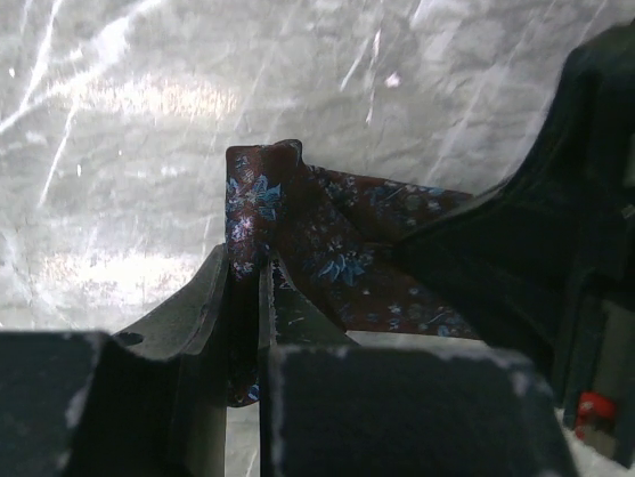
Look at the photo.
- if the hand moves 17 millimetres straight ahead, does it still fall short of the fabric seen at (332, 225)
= yes
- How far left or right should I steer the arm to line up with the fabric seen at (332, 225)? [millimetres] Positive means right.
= 31
